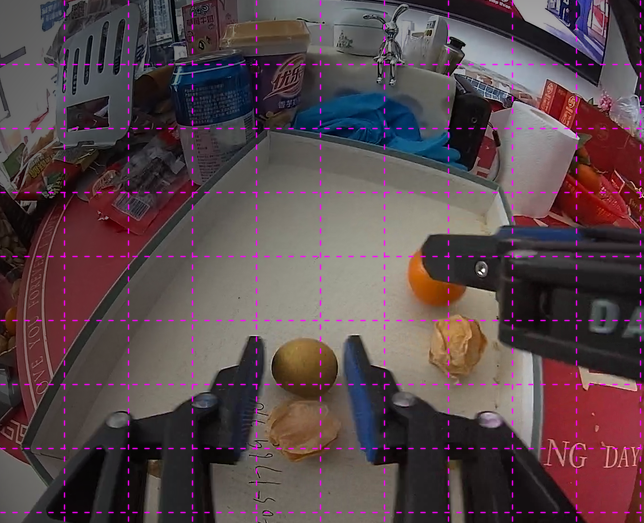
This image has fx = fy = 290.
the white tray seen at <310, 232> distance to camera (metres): 0.20
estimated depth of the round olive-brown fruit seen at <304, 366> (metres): 0.11
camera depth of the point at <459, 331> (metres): 0.12
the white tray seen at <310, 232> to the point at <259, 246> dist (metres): 0.04
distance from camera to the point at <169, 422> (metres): 0.06
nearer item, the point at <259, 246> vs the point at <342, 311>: point at <342, 311>
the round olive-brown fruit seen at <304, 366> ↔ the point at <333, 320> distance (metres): 0.05
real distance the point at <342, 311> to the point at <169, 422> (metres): 0.11
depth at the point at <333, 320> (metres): 0.15
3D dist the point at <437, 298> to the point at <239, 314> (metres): 0.11
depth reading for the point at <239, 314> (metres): 0.15
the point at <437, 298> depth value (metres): 0.15
